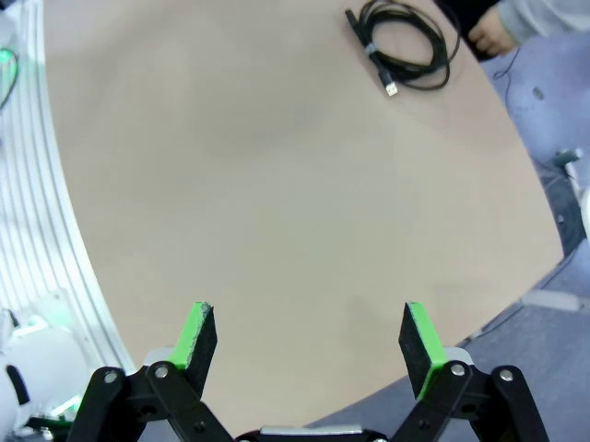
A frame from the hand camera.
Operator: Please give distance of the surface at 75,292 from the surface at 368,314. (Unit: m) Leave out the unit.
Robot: 0.479
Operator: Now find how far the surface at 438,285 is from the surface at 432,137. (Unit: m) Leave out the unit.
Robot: 0.184
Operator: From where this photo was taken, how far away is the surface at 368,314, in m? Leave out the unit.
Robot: 0.367
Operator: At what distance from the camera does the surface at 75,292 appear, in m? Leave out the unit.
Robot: 0.485
